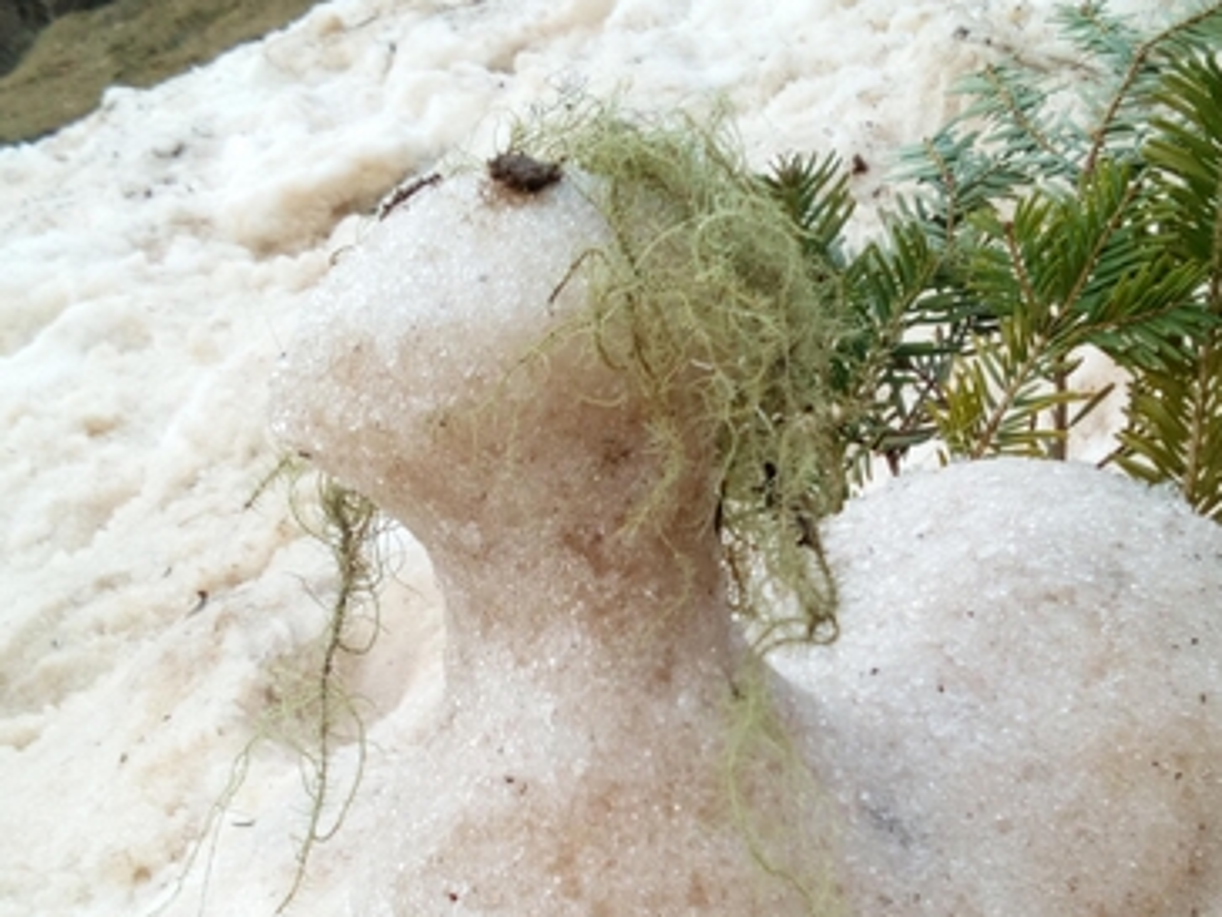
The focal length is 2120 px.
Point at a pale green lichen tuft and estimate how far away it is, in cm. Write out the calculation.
Pixel: (716, 344)
Endpoints: (609, 109), (824, 639)
Apparent span = sqrt((824 - 609)^2 + (639 - 109)^2) = 572 px
Real span ≈ 10.8 cm
Distance from the camera = focal length * real span / apparent span = 2120 * 10.8 / 572 = 40.0 cm
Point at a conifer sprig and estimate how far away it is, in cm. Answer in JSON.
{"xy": [1106, 256], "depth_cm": 54.0}
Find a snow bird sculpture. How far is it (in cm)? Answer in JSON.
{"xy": [820, 871], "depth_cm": 42.8}
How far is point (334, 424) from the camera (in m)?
0.402
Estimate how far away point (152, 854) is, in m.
0.782
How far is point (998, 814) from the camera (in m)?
0.456
